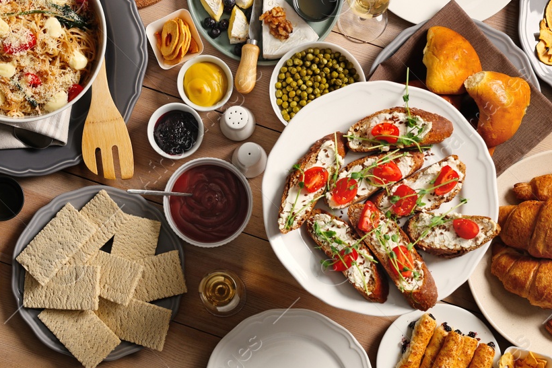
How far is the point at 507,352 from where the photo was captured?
2334 millimetres

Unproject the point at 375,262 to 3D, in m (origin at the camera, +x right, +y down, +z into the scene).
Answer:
(0.28, 0.22, 1.87)

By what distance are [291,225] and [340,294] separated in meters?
0.25

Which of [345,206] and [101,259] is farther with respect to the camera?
[101,259]

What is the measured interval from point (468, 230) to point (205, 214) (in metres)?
0.88

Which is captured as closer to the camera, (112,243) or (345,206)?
(345,206)

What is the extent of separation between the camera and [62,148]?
7.00 feet

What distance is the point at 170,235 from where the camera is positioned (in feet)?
7.28

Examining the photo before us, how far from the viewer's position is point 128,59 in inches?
84.4

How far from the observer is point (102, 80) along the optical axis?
2112mm

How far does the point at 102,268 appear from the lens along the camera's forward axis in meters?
2.18

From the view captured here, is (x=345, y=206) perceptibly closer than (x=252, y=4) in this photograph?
Yes

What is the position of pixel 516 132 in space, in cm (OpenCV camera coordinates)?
(85, -19, 232)

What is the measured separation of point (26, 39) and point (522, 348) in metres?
2.02

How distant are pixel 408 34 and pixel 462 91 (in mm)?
281

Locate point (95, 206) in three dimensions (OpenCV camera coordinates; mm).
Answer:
(-650, 84, 2176)

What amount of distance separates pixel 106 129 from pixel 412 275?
1117 millimetres

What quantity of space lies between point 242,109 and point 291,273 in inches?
25.9

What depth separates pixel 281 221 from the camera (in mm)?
1775

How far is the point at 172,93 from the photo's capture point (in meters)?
2.25

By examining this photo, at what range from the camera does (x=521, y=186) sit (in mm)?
2369
